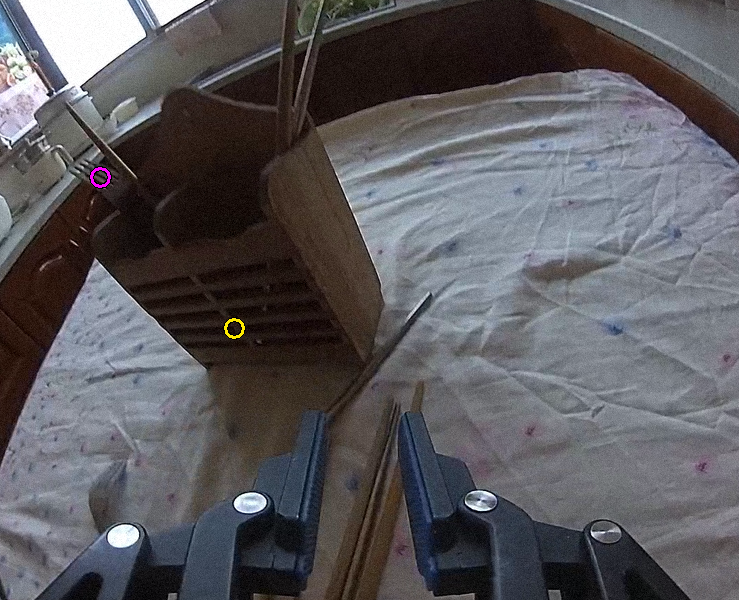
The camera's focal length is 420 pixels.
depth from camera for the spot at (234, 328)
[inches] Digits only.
10.2
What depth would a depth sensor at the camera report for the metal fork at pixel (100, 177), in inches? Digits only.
9.3
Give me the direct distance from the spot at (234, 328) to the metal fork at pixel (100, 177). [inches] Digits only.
5.6
